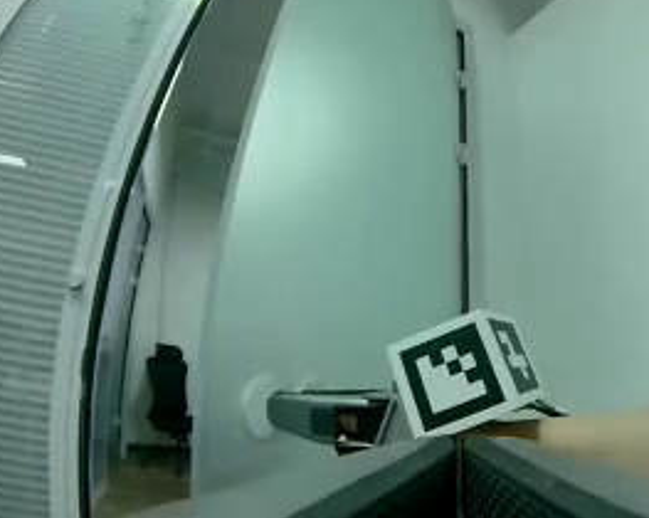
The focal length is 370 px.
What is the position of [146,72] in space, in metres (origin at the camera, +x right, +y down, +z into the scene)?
(-0.418, -0.405, 0.813)

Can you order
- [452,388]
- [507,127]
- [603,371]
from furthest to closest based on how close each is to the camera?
[507,127], [603,371], [452,388]

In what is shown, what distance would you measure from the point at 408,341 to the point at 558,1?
1606mm

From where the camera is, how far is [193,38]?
87.3cm

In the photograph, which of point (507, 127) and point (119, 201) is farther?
point (507, 127)

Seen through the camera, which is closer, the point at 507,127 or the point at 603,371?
the point at 603,371

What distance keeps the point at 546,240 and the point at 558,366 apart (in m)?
0.39

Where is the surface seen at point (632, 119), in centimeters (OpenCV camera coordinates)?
(82.1, -40.7, 75.3)

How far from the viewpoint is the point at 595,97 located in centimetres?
88.1

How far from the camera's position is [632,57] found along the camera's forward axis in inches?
30.06

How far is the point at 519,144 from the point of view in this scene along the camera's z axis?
1.15 m

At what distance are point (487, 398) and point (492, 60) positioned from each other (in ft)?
4.77

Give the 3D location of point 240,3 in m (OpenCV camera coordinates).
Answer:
(-0.271, -0.692, 0.959)

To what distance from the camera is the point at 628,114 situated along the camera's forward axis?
0.77 m

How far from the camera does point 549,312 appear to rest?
92.5cm

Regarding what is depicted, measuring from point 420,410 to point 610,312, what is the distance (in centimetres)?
84.3

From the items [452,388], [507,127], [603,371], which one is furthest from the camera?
[507,127]

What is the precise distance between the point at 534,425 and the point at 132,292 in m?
0.72

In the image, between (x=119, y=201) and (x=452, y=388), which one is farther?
(x=119, y=201)

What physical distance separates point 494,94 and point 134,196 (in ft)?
3.79

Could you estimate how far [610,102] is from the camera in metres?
0.83

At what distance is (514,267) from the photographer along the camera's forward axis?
984 millimetres

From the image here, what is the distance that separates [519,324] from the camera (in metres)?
0.94
